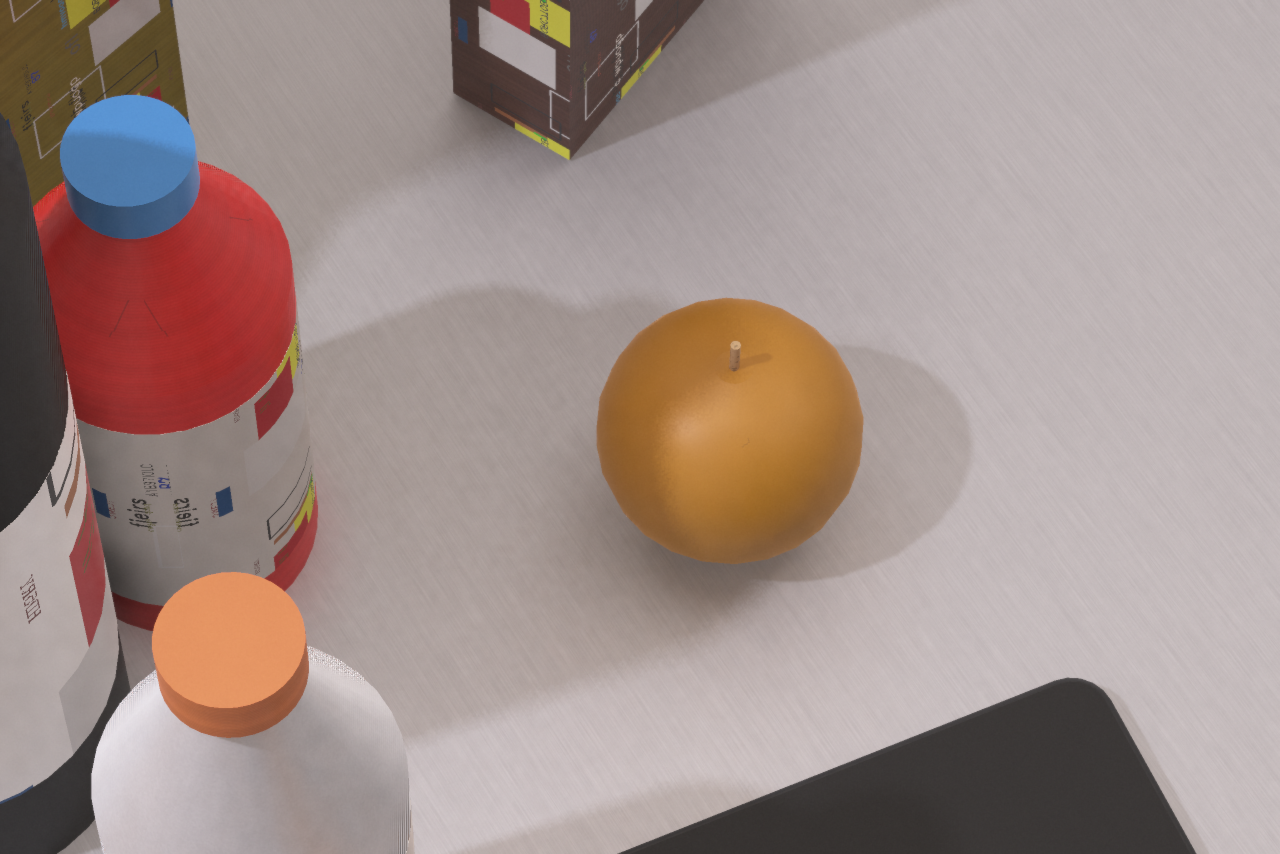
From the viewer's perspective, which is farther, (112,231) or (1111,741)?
(1111,741)

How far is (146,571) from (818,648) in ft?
0.559

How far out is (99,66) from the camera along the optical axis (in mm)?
1026

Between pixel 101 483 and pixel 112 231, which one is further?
pixel 101 483

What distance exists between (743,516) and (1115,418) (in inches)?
4.79

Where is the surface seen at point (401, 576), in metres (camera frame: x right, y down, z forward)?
(-0.061, 0.038, 1.034)

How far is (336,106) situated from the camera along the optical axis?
3.636 feet

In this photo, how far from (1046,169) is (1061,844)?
0.672 ft

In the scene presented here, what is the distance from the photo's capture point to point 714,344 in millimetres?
999

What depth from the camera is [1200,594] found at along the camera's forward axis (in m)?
1.036

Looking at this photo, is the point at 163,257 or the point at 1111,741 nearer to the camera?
the point at 163,257

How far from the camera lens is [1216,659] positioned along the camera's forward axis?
102.6 cm

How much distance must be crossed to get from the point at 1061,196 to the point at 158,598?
271 mm

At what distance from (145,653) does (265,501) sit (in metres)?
0.062

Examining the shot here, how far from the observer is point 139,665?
3.347 ft

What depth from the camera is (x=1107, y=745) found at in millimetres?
1004

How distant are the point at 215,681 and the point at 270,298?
16.6 centimetres

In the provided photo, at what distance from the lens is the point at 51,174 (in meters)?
1.041

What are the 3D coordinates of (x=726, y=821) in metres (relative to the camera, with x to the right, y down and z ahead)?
(0.021, 0.097, 0.992)

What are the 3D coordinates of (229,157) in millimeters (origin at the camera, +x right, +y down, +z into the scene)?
(-111, -73, 1099)

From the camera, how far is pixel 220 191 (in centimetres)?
92.8
